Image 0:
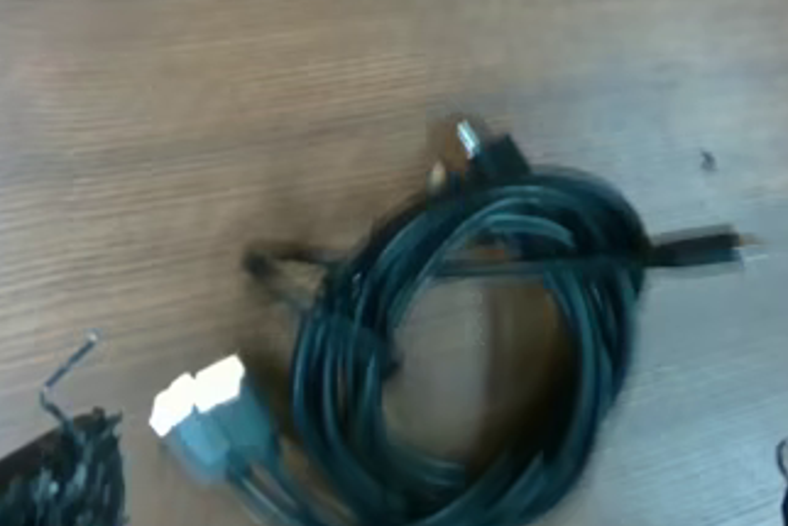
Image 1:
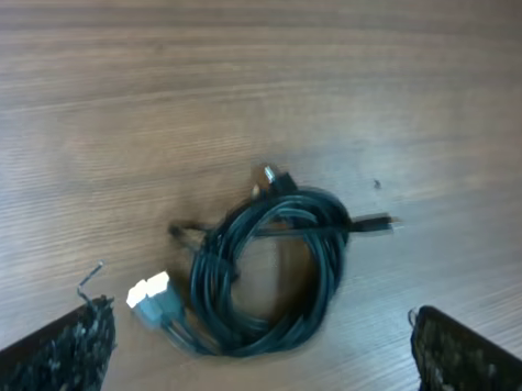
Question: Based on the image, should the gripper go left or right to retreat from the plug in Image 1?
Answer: right

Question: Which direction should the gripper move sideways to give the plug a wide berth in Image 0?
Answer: right

